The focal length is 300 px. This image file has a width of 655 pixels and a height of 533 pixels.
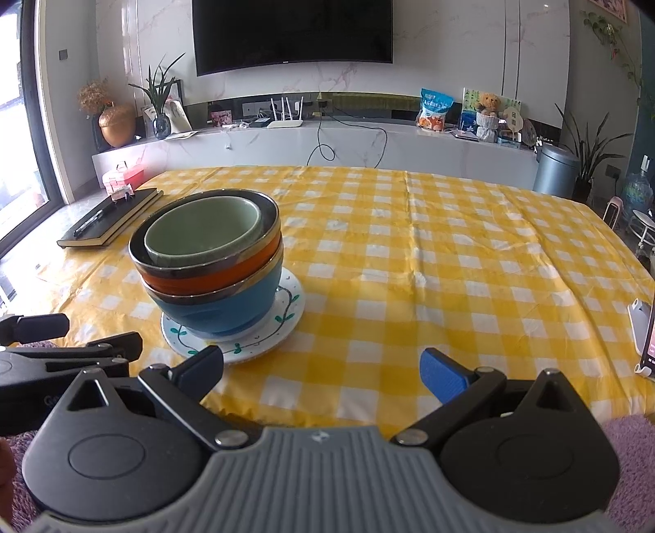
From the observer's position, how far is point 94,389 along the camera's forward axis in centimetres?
6.9

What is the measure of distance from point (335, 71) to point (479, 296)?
1650 millimetres

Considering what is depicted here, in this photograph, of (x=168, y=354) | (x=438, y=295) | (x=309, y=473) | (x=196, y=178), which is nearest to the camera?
(x=309, y=473)

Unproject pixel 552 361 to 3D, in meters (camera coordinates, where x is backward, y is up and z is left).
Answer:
(-0.229, -0.083, -0.225)

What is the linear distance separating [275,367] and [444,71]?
1.780 m

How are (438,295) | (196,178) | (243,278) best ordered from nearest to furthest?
1. (243,278)
2. (438,295)
3. (196,178)

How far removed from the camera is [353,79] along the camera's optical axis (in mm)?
1467

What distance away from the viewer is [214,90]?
5.241ft

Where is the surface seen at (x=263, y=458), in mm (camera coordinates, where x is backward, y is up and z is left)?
(-49, -34, 11)

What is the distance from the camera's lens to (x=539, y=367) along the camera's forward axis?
0.742 feet

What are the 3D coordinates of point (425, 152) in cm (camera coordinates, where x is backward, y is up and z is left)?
(-142.5, 63.7, -53.3)

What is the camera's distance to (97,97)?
1.470m

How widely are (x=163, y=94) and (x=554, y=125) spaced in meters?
2.485

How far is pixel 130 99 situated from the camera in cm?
164.6

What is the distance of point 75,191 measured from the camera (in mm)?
1774

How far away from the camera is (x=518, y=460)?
43 millimetres

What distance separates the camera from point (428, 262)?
0.348 metres

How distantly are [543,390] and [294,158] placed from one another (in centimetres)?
165.4

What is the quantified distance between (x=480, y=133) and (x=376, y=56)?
705 mm

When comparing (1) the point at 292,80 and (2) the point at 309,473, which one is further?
(1) the point at 292,80

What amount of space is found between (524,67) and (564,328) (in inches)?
71.39

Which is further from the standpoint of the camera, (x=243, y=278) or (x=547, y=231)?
(x=547, y=231)
